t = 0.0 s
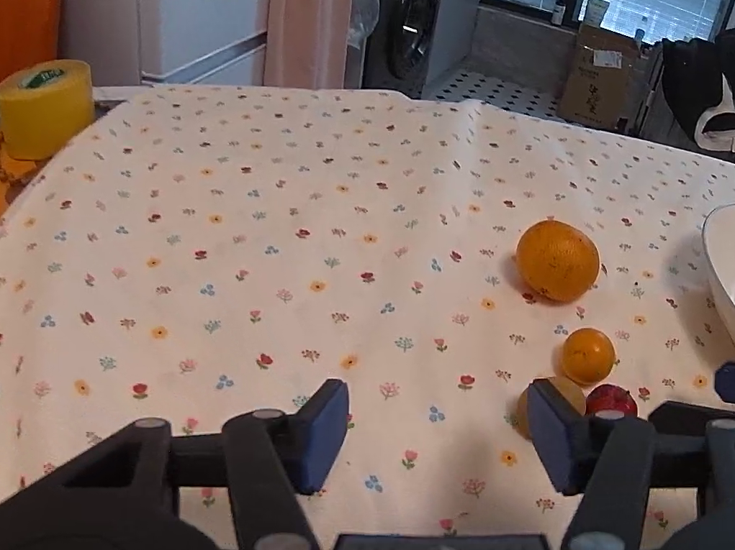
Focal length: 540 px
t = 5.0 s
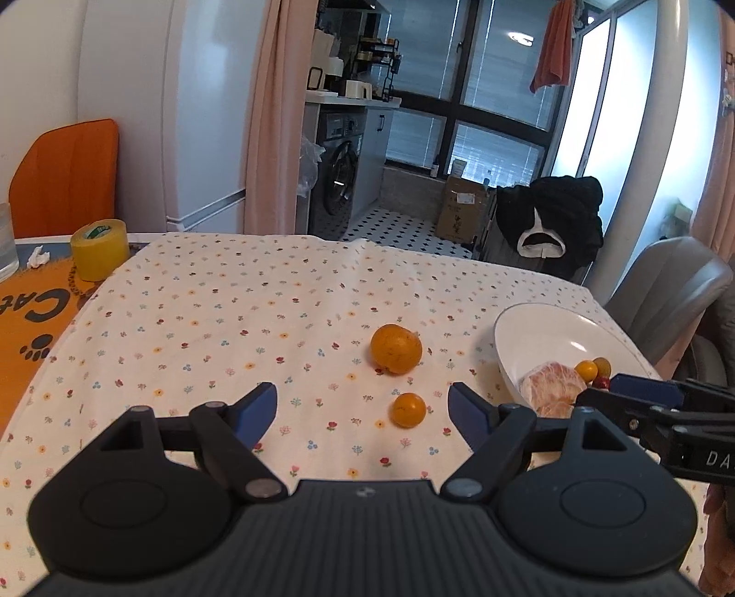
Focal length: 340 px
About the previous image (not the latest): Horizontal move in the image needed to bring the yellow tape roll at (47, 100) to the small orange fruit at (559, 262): right.
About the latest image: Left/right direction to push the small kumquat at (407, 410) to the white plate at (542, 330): right.
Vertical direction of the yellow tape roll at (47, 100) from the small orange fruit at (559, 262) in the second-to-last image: up
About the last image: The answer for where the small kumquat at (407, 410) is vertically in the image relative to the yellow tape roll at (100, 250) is down.
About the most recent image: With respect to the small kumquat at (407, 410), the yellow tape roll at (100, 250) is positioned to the left in the frame.
